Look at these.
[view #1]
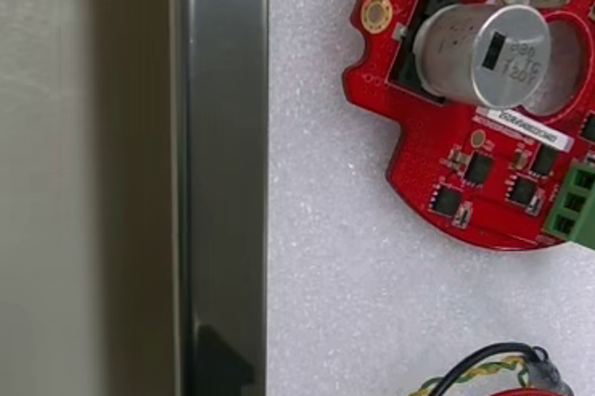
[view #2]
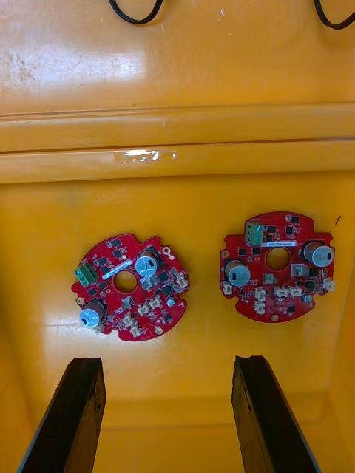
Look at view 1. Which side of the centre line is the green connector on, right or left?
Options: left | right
right
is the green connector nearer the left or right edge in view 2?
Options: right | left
left
